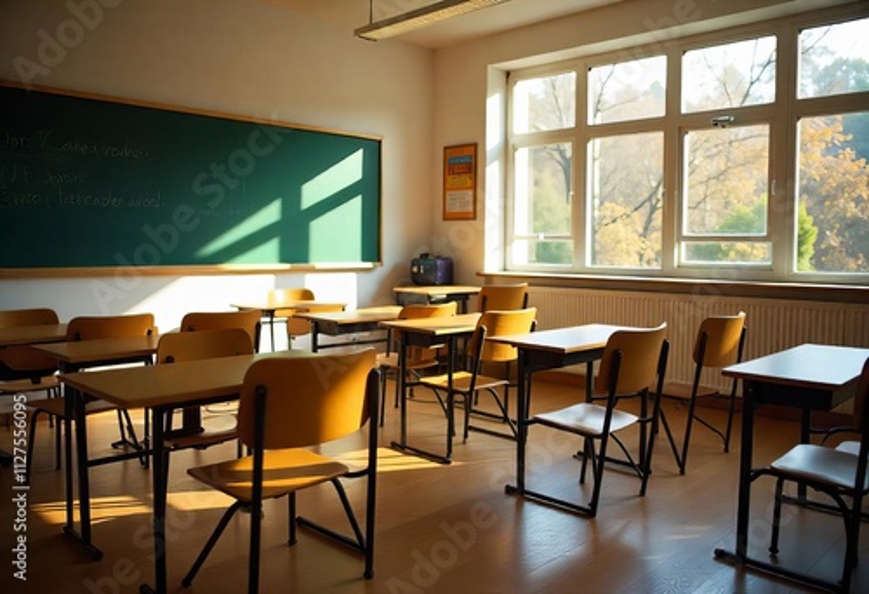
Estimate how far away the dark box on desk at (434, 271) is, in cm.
681.2
